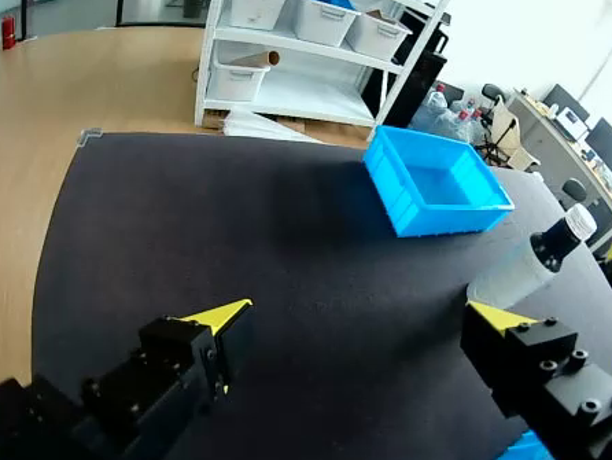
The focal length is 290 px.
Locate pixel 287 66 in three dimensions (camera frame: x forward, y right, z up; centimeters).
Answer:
(160.8, -15.1, 101.0)

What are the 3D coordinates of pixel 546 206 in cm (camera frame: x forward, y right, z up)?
(62.9, 69.8, 5.1)

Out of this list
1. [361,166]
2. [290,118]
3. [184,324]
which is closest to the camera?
[184,324]

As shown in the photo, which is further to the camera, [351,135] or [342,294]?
[351,135]

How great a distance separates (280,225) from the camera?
35.1 centimetres

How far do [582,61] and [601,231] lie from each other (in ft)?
6.013

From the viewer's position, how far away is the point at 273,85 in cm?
153.5

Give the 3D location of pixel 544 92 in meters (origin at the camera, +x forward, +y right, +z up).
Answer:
(1.905, 2.337, 1.345)

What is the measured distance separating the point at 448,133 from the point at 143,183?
1.725 metres

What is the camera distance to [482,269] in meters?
0.400

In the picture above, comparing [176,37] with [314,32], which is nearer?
[314,32]

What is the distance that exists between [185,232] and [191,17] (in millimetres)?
2554

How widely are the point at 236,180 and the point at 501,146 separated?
72.60 inches

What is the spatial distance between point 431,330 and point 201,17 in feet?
8.931

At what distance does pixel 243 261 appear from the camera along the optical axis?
1.011 ft

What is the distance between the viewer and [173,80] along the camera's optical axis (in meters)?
1.604

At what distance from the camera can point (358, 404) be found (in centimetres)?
24.5

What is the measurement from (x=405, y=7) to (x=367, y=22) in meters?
0.500

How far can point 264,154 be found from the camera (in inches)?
16.36

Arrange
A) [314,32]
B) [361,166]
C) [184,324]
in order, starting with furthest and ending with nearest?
[314,32] → [361,166] → [184,324]

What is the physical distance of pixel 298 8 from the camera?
1073 mm

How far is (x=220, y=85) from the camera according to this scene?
1.296 meters

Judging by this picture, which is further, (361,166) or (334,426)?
(361,166)
